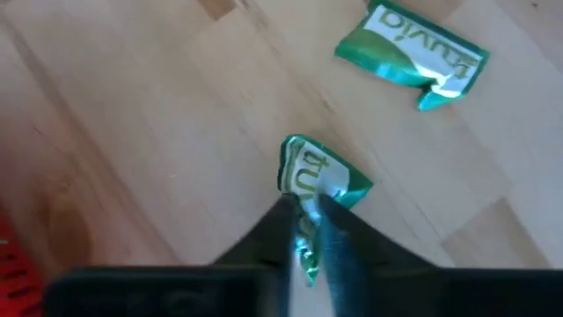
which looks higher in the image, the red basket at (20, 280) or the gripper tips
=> the gripper tips
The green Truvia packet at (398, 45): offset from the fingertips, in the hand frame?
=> 0.03 metres right / 0.06 metres up / 0.02 metres forward
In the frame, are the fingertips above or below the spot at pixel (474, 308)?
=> above
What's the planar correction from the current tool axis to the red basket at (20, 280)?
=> 0.10 metres left / 0.02 metres down
